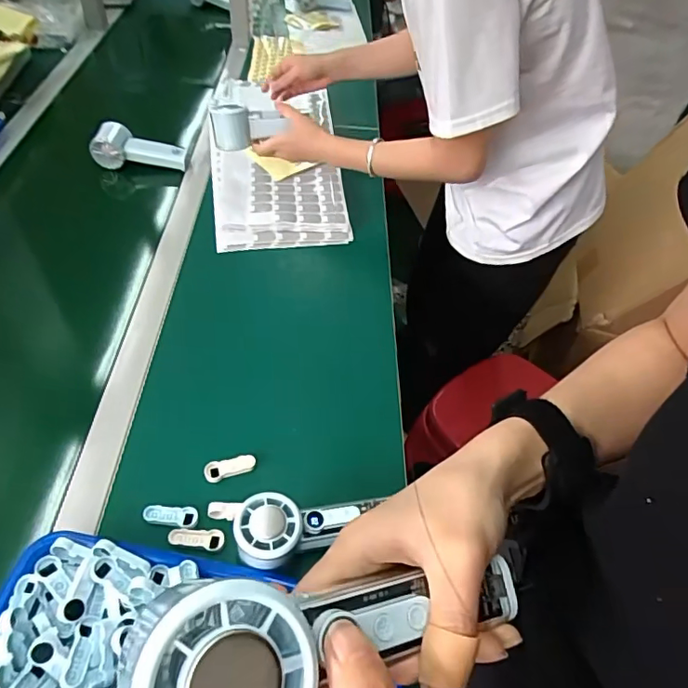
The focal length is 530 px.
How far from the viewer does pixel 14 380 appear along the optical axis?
1.588 metres

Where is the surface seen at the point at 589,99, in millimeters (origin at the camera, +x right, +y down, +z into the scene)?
(331, -329, 709)

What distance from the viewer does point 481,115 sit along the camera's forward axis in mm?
610

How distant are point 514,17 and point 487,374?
605mm

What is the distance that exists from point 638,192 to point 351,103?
615mm

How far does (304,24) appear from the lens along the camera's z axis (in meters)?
1.358

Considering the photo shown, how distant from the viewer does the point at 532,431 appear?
266mm

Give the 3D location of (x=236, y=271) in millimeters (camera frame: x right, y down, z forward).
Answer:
(-158, -108, 776)

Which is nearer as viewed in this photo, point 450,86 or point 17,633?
point 17,633

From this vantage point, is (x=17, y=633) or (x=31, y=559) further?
(x=31, y=559)

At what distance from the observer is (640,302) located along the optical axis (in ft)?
3.601

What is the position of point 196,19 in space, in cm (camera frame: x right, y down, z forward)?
(-40.3, -88.6, 144.0)

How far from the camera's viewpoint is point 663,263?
3.465 feet

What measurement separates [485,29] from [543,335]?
0.888 metres

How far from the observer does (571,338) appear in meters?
1.250

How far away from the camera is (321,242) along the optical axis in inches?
31.42

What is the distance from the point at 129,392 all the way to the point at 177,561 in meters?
0.311

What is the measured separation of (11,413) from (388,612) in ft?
6.037

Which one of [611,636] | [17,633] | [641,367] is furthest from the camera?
[17,633]

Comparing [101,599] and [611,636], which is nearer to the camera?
[611,636]

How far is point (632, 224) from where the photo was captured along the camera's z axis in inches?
42.91

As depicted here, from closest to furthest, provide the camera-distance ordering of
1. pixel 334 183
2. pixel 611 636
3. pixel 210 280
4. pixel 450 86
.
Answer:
pixel 611 636 < pixel 450 86 < pixel 210 280 < pixel 334 183

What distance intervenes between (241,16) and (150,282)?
0.939 metres
